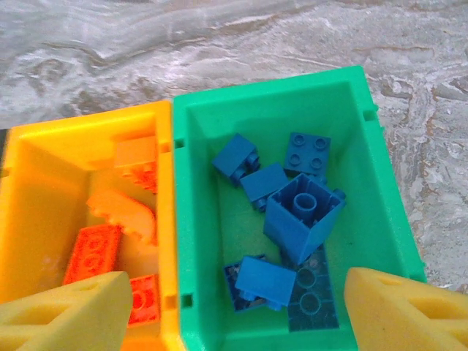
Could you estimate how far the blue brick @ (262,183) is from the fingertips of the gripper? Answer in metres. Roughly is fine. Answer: 0.12
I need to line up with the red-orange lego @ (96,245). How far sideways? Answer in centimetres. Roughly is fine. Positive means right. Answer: -11
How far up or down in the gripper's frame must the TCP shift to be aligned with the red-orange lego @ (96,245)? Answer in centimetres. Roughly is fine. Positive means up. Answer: -7
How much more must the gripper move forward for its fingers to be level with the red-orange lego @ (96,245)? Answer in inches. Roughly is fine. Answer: 4
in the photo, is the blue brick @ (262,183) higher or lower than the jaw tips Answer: higher
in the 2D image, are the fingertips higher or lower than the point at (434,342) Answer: higher
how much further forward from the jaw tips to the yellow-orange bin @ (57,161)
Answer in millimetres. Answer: 139
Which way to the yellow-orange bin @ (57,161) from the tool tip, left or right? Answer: left
